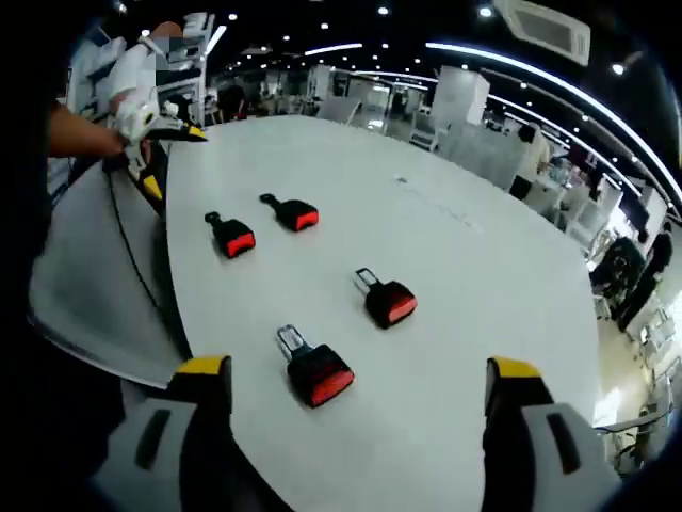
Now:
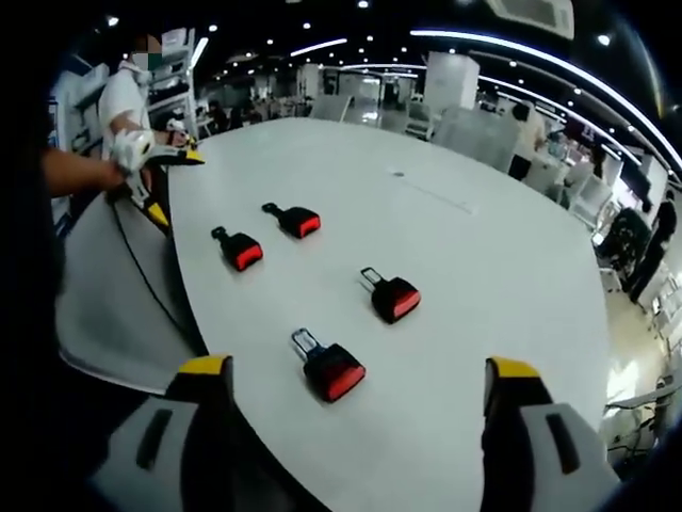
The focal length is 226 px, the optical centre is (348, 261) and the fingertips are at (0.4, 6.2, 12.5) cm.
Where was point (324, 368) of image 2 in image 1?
[310, 370]
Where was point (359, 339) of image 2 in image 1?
[350, 342]
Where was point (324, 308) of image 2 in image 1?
[316, 306]
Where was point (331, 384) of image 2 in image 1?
[316, 388]
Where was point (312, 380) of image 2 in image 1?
[296, 381]
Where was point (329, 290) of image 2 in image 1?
[323, 288]
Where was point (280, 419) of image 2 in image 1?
[259, 421]
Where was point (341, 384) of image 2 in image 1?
[327, 388]
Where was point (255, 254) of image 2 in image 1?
[247, 242]
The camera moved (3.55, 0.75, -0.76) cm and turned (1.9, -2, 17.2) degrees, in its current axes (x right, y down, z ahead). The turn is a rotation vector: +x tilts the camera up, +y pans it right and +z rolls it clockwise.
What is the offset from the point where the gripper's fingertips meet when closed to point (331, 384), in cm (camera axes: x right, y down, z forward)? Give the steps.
In image 1: (316, 388)
Lens distortion: too large to triangulate
Estimated depth ≈ 19.1 cm
Right of the camera ≈ -1.5 cm
Down from the camera ≈ 11.6 cm
Offset = (right, down, depth) − fingertips = (-1.5, 11.6, 19.1) − (0.4, 6.2, 12.5) = (-1.9, 5.4, 6.6) cm
Would closing now pinch that exact spot? no
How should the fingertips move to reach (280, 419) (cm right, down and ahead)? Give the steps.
In image 1: (259, 421)
Lens distortion: too large to triangulate
Estimated depth ≈ 17.8 cm
Right of the camera ≈ -6.7 cm
Down from the camera ≈ 15.8 cm
Offset = (right, down, depth) − fingertips = (-6.7, 15.8, 17.8) − (0.4, 6.2, 12.5) = (-7.1, 9.6, 5.3) cm
Would closing now pinch that exact spot? no
